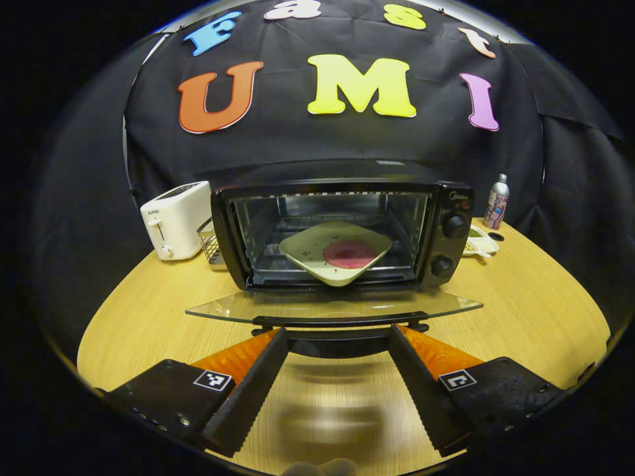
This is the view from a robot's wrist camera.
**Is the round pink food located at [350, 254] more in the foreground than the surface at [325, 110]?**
yes

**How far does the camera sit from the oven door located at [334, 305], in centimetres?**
27.6

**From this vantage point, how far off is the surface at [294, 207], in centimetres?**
45.5

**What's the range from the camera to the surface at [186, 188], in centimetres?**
45.4

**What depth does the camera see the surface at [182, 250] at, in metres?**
0.388

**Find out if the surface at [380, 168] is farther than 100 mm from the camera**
yes

